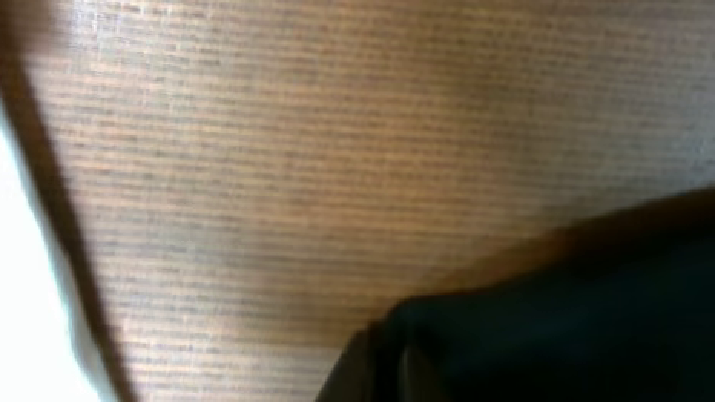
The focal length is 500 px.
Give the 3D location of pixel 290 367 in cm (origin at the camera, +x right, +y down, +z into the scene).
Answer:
(-1.3, 3.4, 10.4)

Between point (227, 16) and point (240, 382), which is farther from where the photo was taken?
point (240, 382)

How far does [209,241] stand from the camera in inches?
3.77

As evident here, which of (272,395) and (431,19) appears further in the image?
(272,395)

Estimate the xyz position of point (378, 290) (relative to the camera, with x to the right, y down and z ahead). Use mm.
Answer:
(4, 17, 99)

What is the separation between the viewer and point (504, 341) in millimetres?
99

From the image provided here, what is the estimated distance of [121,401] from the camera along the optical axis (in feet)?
0.34

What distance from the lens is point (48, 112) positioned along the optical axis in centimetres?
8.8

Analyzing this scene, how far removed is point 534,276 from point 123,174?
0.261 feet

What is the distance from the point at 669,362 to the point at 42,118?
0.425 ft

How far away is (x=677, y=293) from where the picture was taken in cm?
9.5

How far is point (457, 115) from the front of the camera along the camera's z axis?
0.09m

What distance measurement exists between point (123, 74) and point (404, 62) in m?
0.05

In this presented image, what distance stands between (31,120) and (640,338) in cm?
12.2

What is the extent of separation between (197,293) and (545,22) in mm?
82

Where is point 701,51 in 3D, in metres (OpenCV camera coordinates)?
(0.064, -0.028, 0.086)

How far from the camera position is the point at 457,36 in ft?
0.28

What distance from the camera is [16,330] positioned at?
0.314 ft

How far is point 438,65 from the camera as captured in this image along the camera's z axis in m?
0.09

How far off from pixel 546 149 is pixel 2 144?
93 mm
